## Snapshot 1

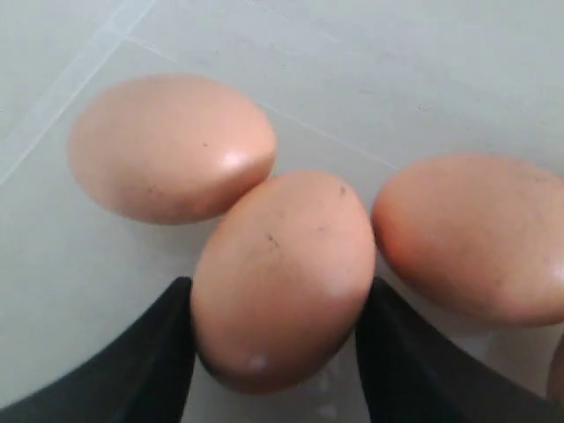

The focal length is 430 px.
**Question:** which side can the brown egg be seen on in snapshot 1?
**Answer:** left

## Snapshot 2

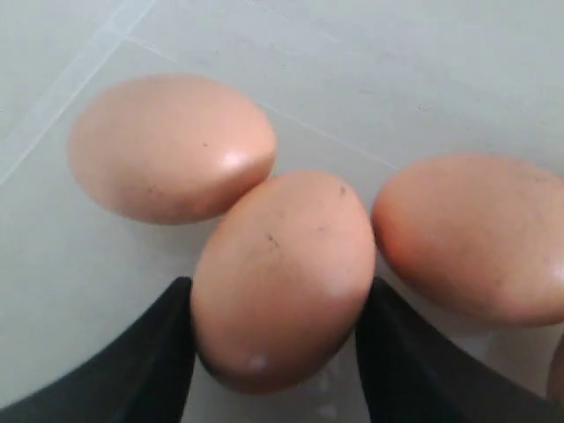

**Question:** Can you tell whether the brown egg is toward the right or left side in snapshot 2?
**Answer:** left

